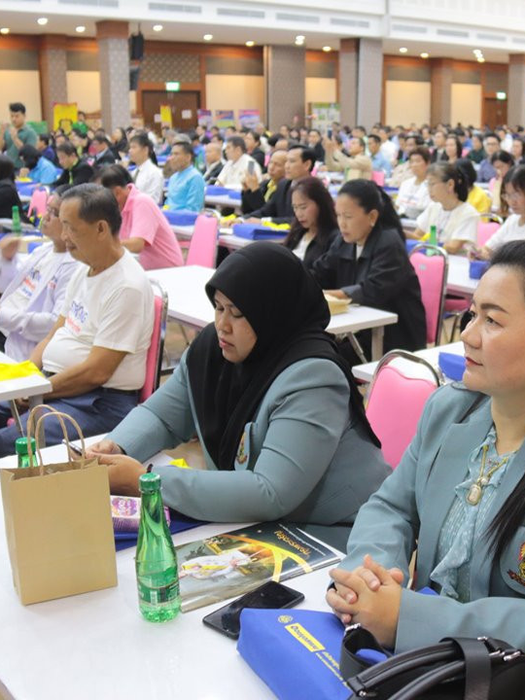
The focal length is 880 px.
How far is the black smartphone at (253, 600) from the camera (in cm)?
156.7
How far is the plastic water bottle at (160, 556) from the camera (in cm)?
150.9
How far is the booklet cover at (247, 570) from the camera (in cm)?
174.6
